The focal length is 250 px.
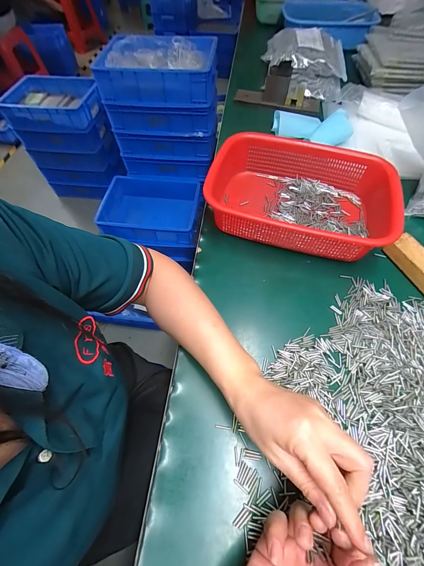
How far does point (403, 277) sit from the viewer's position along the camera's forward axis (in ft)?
1.272

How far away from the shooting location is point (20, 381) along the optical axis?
0.564 ft

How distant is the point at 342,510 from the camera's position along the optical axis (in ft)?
0.586

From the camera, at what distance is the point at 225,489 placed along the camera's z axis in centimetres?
26.2

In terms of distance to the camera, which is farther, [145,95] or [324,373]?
[145,95]

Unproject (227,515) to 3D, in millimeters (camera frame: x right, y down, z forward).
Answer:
(15, 230, 252)

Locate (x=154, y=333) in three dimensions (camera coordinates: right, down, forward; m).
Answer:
(-0.253, 0.222, 1.118)

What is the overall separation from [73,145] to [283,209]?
125.4cm

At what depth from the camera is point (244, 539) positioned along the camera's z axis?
0.796 ft

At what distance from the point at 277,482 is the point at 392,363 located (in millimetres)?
195

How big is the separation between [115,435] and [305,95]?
81.6cm

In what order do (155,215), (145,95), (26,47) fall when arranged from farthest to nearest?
(26,47) → (155,215) → (145,95)

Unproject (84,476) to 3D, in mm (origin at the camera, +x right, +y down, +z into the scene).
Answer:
(-109, 165, 217)

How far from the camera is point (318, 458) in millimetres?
188

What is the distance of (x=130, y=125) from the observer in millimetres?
985

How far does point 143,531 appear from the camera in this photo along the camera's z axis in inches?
9.62

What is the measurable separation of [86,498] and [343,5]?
4.410 ft

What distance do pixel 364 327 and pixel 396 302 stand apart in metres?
0.070

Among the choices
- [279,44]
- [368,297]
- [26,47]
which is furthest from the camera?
[26,47]

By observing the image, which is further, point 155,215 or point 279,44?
point 155,215

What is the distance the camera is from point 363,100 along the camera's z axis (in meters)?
0.574

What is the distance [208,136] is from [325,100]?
478 millimetres
